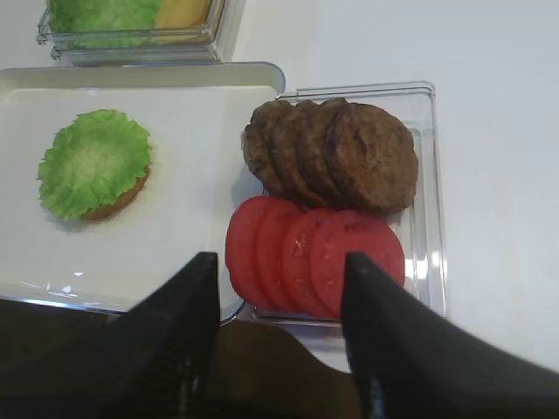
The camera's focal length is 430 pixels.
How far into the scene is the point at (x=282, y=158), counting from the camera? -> 12.7 inches
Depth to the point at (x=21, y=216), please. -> 17.1 inches
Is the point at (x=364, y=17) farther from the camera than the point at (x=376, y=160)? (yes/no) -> yes
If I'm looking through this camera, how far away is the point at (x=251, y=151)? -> 12.7 inches
